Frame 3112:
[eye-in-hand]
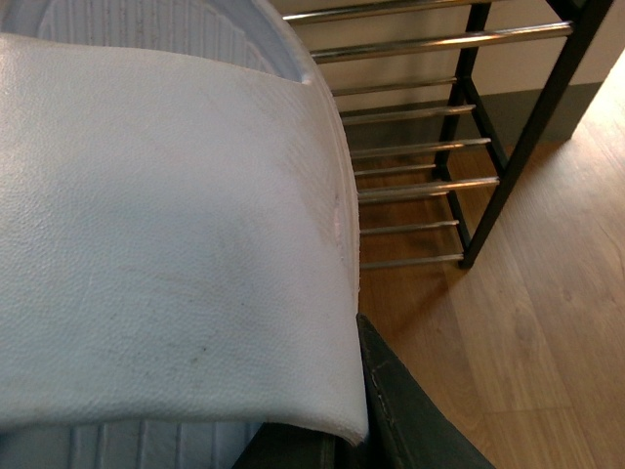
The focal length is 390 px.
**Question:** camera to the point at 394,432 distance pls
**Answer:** 6.1 centimetres

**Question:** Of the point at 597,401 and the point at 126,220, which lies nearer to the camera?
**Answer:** the point at 126,220

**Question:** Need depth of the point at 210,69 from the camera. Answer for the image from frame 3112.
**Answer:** 7.7 centimetres

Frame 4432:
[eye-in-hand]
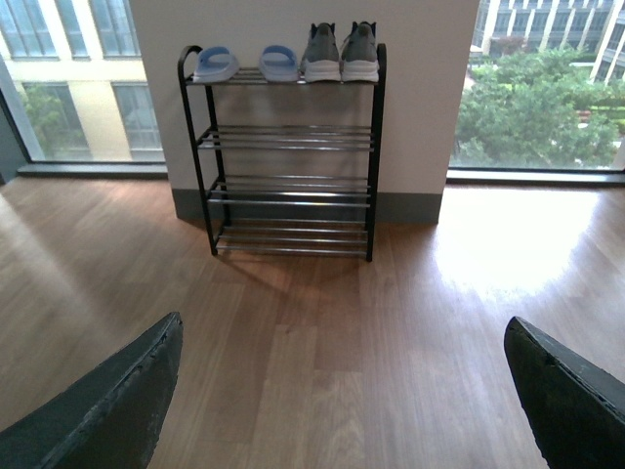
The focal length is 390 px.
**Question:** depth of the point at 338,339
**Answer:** 87.8 centimetres

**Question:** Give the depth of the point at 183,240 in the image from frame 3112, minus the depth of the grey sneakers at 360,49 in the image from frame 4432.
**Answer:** -85.3 centimetres

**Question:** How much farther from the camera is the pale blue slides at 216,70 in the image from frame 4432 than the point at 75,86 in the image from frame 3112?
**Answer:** 91.2 centimetres

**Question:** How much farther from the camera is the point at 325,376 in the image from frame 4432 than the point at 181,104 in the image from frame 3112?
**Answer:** 72.3 centimetres

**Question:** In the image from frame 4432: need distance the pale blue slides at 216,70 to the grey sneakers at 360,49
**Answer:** 36.5 centimetres

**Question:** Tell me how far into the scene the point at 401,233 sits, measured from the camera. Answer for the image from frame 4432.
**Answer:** 128.2 centimetres

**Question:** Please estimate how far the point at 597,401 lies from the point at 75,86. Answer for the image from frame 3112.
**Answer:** 63.3 centimetres

